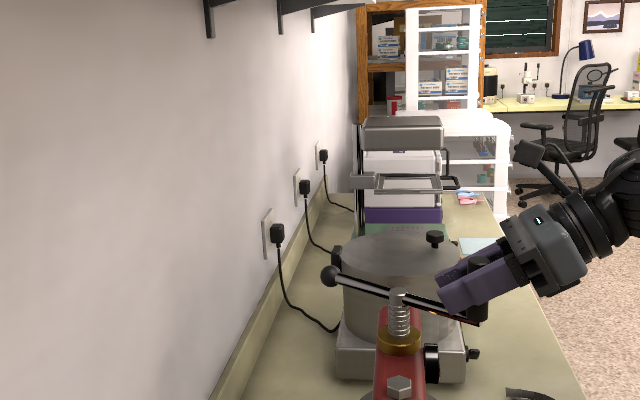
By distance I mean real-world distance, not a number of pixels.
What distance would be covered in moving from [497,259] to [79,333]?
404 mm

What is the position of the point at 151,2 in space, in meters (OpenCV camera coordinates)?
(-0.187, -0.219, 0.633)

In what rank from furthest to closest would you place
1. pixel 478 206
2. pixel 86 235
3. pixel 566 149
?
1. pixel 566 149
2. pixel 478 206
3. pixel 86 235

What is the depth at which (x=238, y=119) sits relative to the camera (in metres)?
0.97

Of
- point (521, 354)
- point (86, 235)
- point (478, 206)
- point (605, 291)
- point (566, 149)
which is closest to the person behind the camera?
point (86, 235)

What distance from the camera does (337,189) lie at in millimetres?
2520

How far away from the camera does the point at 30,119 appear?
16.70 inches

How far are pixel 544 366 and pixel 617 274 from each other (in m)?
2.70

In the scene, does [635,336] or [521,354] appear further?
[635,336]

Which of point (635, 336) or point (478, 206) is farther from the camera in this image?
point (635, 336)

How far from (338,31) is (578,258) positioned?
223.9 cm

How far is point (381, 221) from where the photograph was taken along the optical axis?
1.63 metres

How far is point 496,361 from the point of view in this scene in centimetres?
99.2

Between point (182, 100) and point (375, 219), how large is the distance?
38.87 inches

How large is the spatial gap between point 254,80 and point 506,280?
0.69 meters

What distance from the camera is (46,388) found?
1.450 feet

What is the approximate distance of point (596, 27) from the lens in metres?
5.00

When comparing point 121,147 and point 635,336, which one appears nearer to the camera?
point 121,147

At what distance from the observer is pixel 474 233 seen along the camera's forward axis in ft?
5.27

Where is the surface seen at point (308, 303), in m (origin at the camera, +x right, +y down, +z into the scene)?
(-0.025, 0.224, 1.236)

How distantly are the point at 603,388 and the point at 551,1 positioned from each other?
3.88 m

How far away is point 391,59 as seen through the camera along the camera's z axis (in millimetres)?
3054

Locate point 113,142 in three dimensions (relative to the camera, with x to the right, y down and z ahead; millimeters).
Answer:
(-198, -55, 547)
